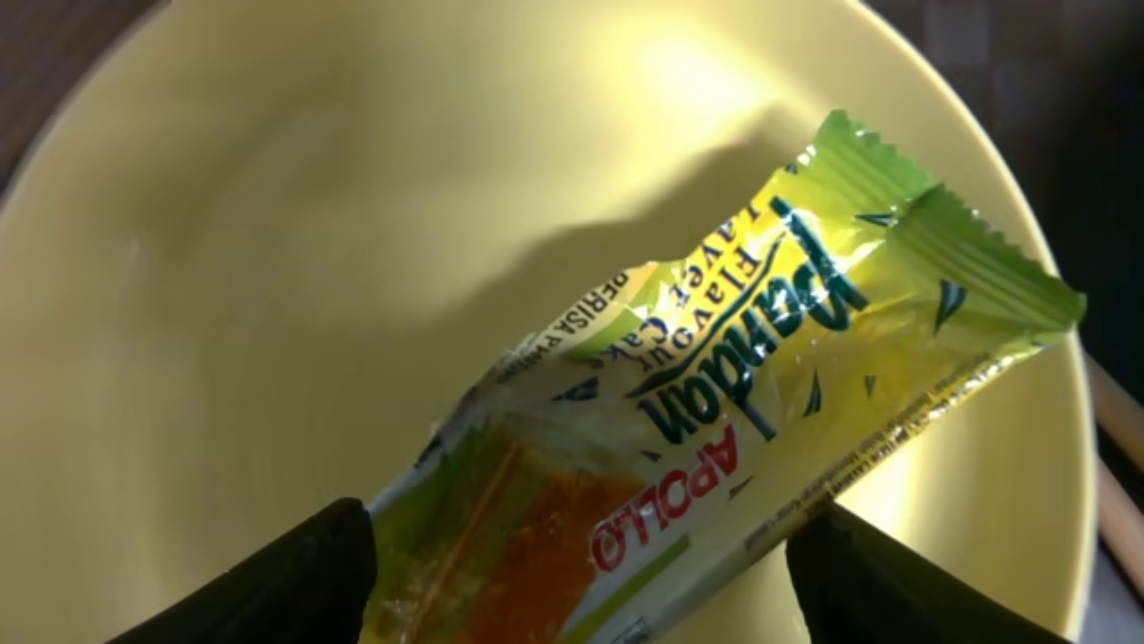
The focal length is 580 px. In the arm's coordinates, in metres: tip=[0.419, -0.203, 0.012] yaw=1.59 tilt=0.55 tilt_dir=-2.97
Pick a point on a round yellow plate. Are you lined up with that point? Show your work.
Round yellow plate: at (340, 179)
Where the gripper would land: (579, 508)
Gap right in the image ≈ -0.050 m
Gap up in the image ≈ 0.065 m
Image right, in the arm's axes = (cos(yaw), sin(yaw)) = (cos(1.59), sin(1.59)) = (-0.019, 1.000)
Image up, in the arm's axes = (-sin(yaw), cos(yaw)) = (-1.000, -0.019)
Move = gap right * image right + gap up * image up = -0.050 * (-0.019, 1.000) + 0.065 * (-1.000, -0.019) = (-0.064, -0.051) m
Target = tip + move = (0.419, -0.203) + (-0.064, -0.051) = (0.355, -0.254) m
Length of the move = sqrt((-0.064)^2 + (-0.051)^2) = 0.082 m
Lined up (within 0.02 m)? 0.082 >= 0.02, so no
